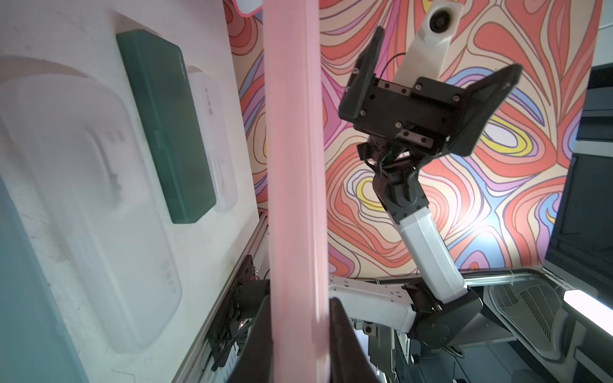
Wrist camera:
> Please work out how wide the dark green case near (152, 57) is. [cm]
7
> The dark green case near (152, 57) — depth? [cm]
22
